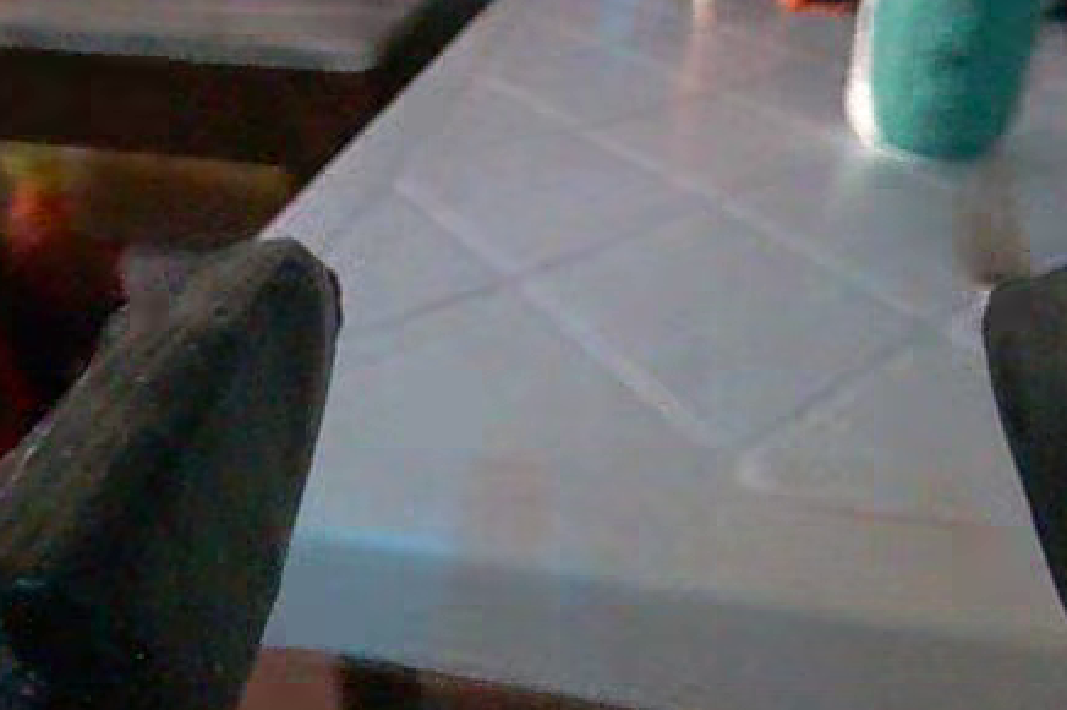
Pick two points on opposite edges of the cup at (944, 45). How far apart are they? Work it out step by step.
True size ≈ 7.6 cm
Edge pixels: (857, 28), (1027, 62)
Apparent size = √((1027 − 857)² + (62 − 28)²) = 173 px
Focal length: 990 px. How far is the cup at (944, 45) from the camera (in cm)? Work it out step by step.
Depth = focal length × true size / apparent size = 990 × 7.6 / 173 = 43.5 cm
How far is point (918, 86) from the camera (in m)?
0.444
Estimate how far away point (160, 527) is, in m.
0.063
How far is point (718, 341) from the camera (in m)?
0.306
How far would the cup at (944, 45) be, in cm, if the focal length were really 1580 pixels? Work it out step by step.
Depth = focal length × true size / apparent size = 1580 × 7.6 / 173 = 69.4 cm
